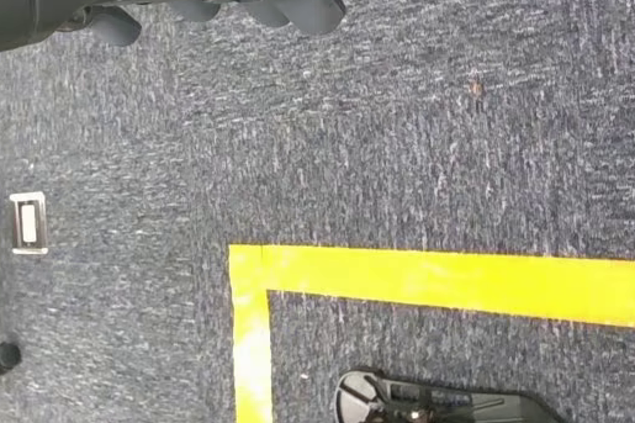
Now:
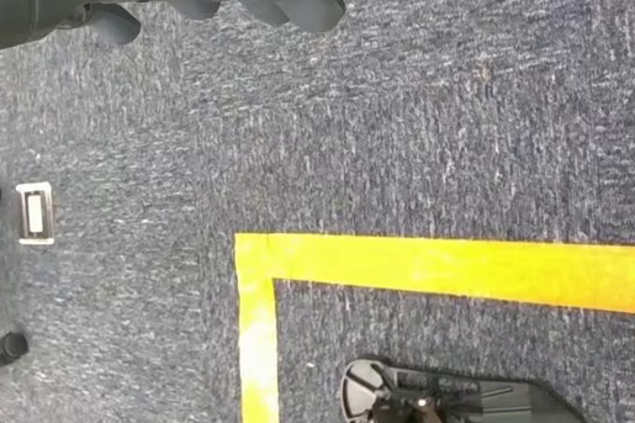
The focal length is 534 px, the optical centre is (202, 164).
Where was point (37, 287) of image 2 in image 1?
[30, 297]
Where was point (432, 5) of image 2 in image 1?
[423, 21]
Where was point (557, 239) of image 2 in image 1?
[547, 253]
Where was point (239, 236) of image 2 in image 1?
[233, 247]
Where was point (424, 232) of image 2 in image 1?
[417, 245]
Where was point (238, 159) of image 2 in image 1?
[232, 171]
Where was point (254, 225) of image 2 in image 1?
[248, 236]
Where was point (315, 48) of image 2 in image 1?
[308, 62]
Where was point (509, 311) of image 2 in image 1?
[501, 323]
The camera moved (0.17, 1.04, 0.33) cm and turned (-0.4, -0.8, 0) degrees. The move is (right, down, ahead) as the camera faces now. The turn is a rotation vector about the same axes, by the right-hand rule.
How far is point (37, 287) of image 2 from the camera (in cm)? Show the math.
Match in image 1: (30, 297)
Lens distortion: small
With the camera's turn undone = (30, 297) rotated by (0.4, 0.8, 0) degrees = (38, 292)
Disparity in y = 292 − 287 = 5 px, too small to triangulate
Estimated depth ≈ 100.8 cm
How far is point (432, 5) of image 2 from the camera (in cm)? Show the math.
Match in image 1: (423, 21)
Lens distortion: small
With the camera's turn undone = (423, 21) rotated by (0.4, 0.8, 0) degrees = (432, 16)
Disparity in y = 16 − 5 = 11 px
Pixels from centre = 16 − 164 = -148 px
Depth = (focal length × move down − pixels from centre × move ahead) ÷ disparity = (534 × 1.04 − (-148) × 0.33) ÷ 11 = (555.36 − (-48.84)) ÷ 11 = 604.2 ÷ 11 = 54.9 cm
